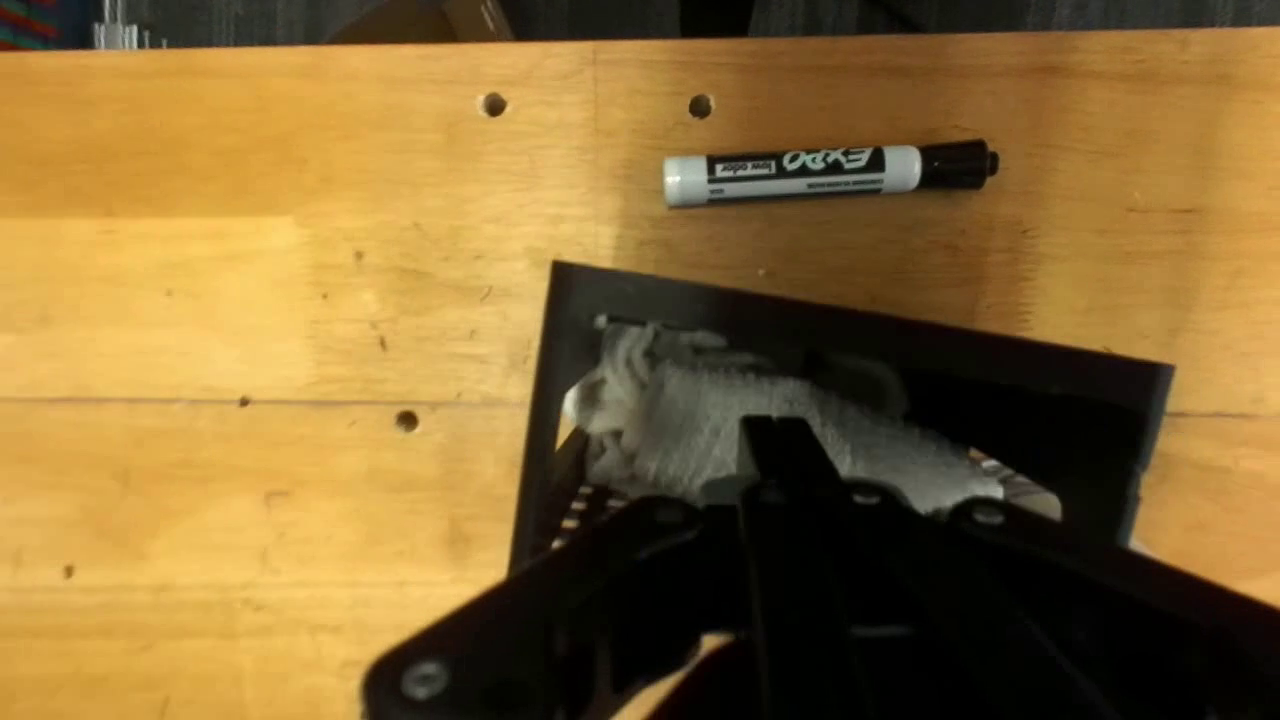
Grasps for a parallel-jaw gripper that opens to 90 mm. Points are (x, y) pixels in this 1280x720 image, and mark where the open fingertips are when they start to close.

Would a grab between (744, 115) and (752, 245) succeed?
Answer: Yes

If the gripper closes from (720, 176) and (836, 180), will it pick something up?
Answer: No

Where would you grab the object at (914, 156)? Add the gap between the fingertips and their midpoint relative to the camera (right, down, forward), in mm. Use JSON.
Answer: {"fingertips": [[823, 123], [826, 229]], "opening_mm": 39, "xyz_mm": [68, -70, 274]}

